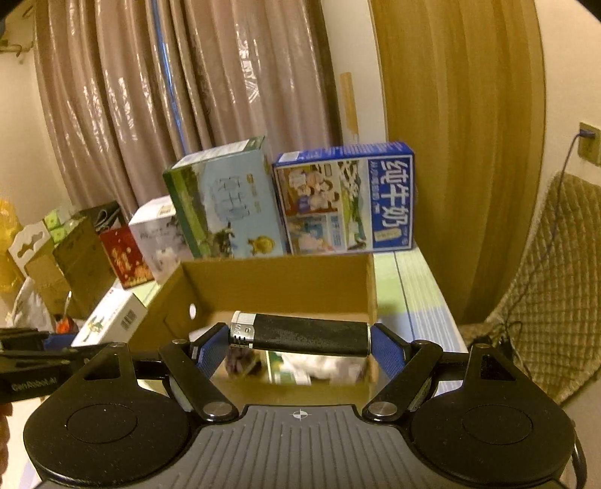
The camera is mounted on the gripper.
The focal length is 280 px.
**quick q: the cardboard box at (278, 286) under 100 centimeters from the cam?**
yes

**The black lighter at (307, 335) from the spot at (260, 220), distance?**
43.9 centimeters

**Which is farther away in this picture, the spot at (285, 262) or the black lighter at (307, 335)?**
the spot at (285, 262)

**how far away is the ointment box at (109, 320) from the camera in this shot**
19.6 centimeters

